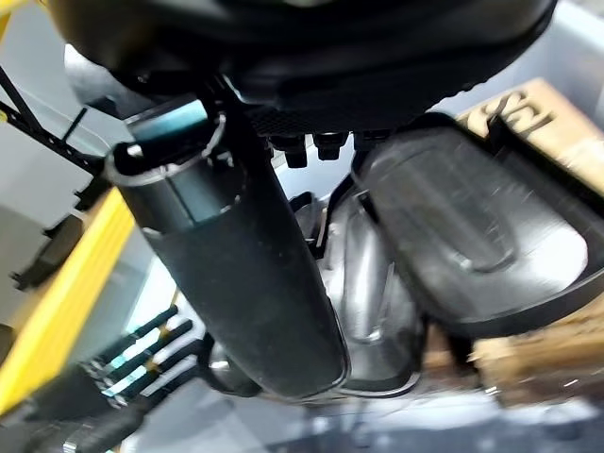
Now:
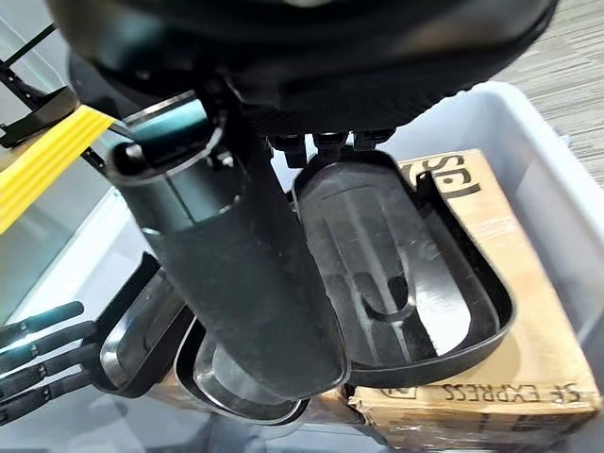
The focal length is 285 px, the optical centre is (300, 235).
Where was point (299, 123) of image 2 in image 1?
on the gripper
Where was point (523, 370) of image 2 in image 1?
out of view
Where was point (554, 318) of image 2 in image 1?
out of view
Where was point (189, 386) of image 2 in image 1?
hidden
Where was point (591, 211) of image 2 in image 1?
out of view
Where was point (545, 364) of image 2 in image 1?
out of view
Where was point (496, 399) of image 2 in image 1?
out of view
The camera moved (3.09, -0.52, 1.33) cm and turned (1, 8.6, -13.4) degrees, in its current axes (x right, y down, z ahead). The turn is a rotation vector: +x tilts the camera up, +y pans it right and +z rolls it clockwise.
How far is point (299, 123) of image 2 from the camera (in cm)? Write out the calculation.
Same point in image 1: it moves with the camera, so can't triangulate
Depth ~ 7.0 cm
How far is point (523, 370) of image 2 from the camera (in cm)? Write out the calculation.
Same point in image 1: out of view, so can't triangulate
Depth ~ 16.9 cm
